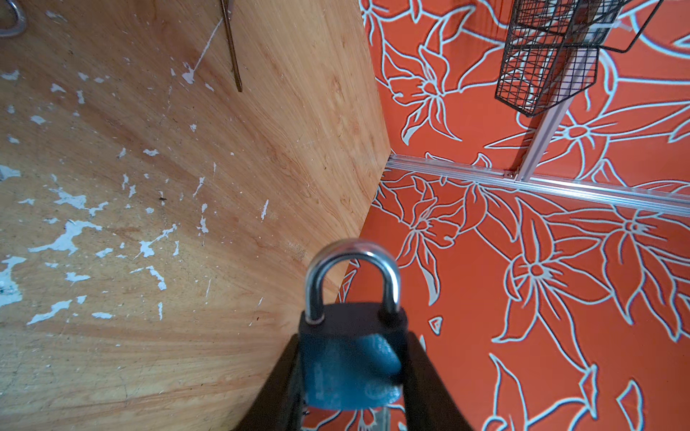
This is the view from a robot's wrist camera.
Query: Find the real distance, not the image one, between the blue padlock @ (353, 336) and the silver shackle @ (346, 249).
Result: 0.028 metres.
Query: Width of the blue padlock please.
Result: 0.037 metres.
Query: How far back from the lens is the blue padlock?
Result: 0.079 metres.
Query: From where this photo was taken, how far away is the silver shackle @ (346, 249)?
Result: 0.074 metres.
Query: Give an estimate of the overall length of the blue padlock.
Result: 0.059 metres.
